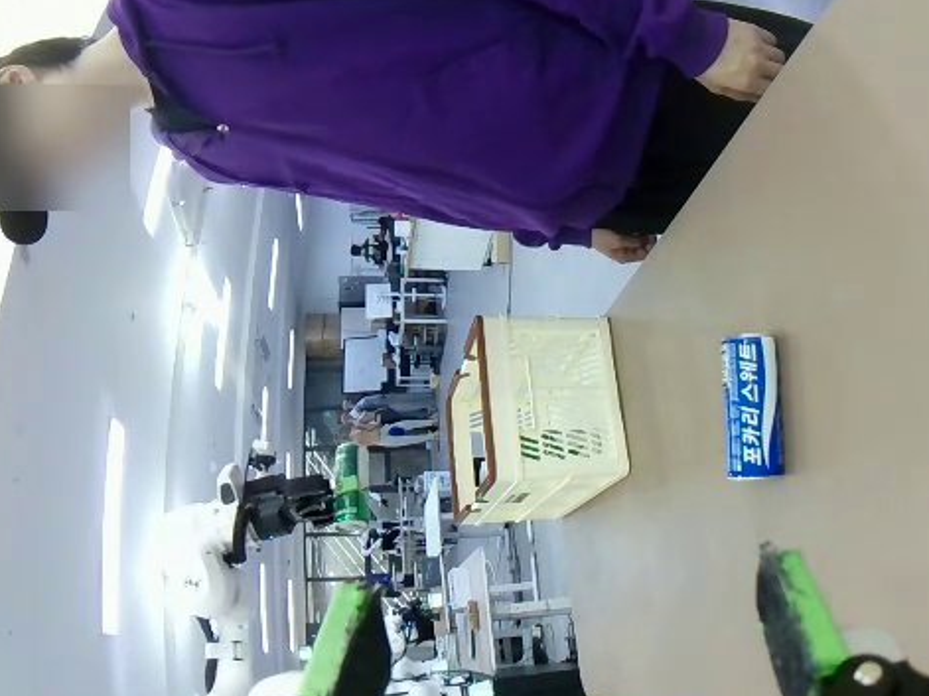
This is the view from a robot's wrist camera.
What's the actual width across the blue can?
Answer:
4.5 centimeters
Give me a length estimate for the blue can.
Answer:
11.8 centimeters
Which lies at the greater depth: the blue can or the basket at (537, 444)?
Answer:
the basket
How far apart, point to point, are the blue can at (748, 355) and the basket at (537, 444)?
Answer:
30.8 centimeters
